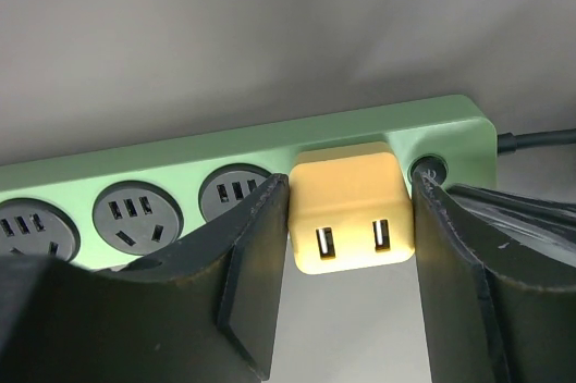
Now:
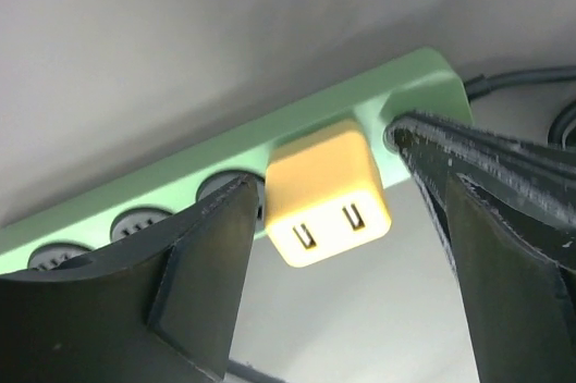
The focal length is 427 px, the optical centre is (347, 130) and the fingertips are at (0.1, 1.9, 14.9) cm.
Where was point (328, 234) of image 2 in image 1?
[349, 246]
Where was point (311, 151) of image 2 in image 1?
[342, 163]
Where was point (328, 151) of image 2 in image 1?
[360, 166]
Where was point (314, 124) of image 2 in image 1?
[343, 139]
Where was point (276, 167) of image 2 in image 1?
[301, 170]
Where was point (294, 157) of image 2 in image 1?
[322, 165]
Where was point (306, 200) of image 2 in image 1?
[335, 206]
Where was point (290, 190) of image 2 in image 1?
[317, 195]
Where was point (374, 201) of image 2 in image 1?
[404, 223]
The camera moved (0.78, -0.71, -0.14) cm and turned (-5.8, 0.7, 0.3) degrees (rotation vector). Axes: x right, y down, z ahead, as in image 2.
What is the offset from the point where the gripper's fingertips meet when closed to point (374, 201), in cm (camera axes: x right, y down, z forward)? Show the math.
In image 1: (404, 223)
Lens distortion: small
Without the rotation = (404, 223) rotated by (5.8, -0.7, -0.3) degrees = (398, 178)
Parallax in x = 398 − 374 = 24 px
Pixels from centre = 398 − 347 = 51 px
Depth = (focal length × move right − pixels from centre × move ahead) / parallax = (427 × 0.78 − 51 × (-0.14)) / 24 = (333.06 − (-7.14)) / 24 = 340.2 / 24 = 14.2 cm
Right of the camera = (x − centre x) × depth / focal length = (374 − 347) × 14.2 / 427 = 0.9 cm
Down from the camera = (y − centre y) × depth / focal length = (201 − 130) × 14.2 / 427 = 2.4 cm
From the fingertips = (right, down, depth) − fingertips = (0.9, 2.4, 14.2) − (0.1, 1.9, 14.9) = (0.8, 0.5, -0.7) cm
Would the fingertips close on that exact spot? yes
